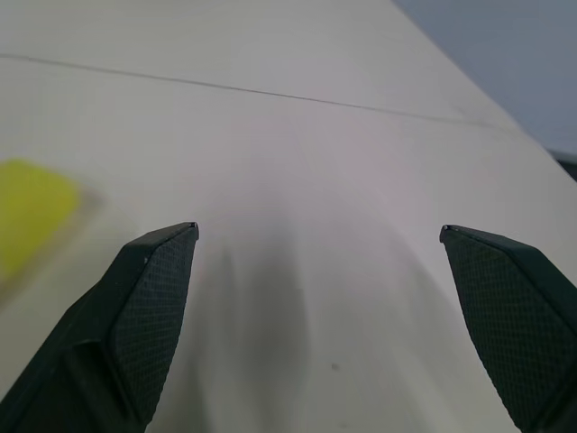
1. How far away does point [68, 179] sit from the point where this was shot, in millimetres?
140
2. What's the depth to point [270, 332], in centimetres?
11.9
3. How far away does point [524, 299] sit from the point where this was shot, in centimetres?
6.7
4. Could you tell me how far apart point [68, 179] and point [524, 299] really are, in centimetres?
15.2
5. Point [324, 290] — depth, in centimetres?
13.6
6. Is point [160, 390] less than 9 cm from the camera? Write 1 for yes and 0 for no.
1
